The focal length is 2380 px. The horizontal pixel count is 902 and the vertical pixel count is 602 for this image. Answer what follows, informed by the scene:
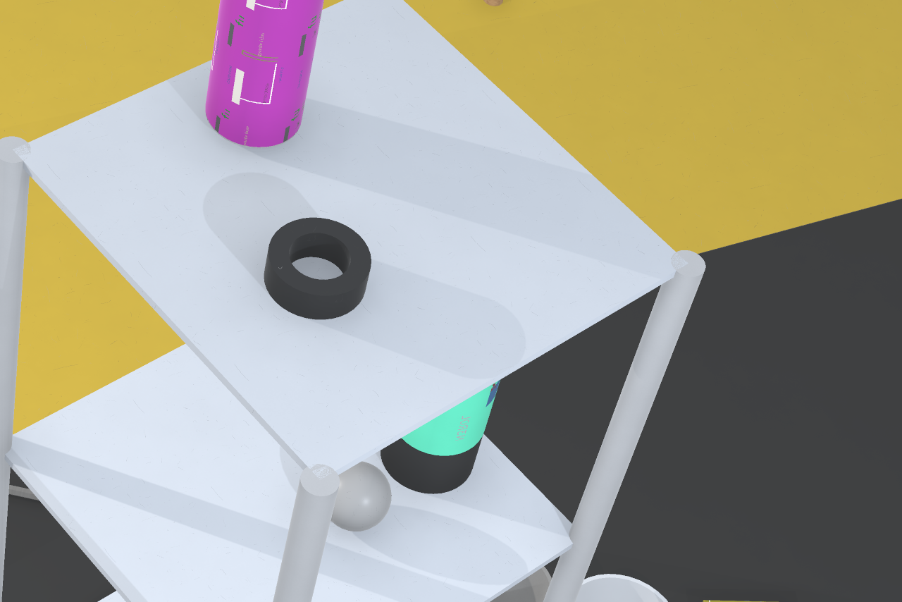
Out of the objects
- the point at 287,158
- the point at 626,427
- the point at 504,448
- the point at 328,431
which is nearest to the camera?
the point at 328,431

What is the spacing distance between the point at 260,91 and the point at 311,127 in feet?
0.204

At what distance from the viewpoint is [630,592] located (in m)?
1.680

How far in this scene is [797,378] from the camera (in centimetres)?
195.9

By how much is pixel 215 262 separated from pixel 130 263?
0.145ft

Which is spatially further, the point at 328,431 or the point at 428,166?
the point at 428,166

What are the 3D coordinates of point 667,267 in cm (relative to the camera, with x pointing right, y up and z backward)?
(11.7, 1.8, -128.6)

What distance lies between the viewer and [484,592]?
144.2 centimetres

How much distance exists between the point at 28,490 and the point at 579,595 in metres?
0.412

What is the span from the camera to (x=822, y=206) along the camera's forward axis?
10.214 feet

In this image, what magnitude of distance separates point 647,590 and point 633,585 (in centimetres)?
1.1

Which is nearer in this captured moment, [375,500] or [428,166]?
[428,166]

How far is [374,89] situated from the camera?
133.5cm

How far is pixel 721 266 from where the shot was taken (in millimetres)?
2028

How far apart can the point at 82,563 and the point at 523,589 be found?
1.050ft

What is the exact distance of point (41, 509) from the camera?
5.718 feet

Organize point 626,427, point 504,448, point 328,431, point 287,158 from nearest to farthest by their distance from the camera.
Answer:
point 328,431, point 287,158, point 626,427, point 504,448

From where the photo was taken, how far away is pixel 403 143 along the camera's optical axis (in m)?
1.312

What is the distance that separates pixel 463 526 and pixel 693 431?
471 millimetres

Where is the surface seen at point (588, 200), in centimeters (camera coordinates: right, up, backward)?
(7.6, 5.5, -130.8)

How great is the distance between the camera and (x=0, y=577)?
154.9cm

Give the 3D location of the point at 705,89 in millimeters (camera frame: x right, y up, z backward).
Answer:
(344, 286, -3221)

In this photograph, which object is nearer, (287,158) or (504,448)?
(287,158)
